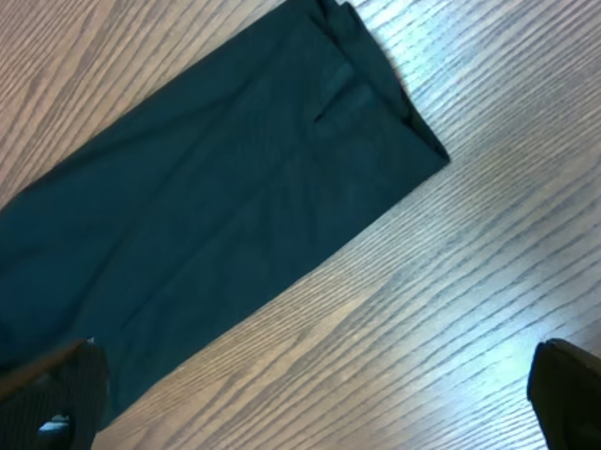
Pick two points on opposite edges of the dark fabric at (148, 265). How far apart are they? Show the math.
Physical span ~ 18.1 cm
Endpoints: (67, 157), (207, 343)
Apparent span = sqrt((207 - 67)**2 + (343 - 157)**2) = 233 px
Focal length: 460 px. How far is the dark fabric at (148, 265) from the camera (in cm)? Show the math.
Depth = focal length * physical span / apparent span = 460 * 18.1 / 233 = 35.7 cm
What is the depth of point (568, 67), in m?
0.256
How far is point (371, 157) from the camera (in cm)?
28.0
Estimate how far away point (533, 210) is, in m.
0.275
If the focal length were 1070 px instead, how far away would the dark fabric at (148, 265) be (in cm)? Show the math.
Depth = focal length * physical span / apparent span = 1070 * 18.1 / 233 = 83.1 cm
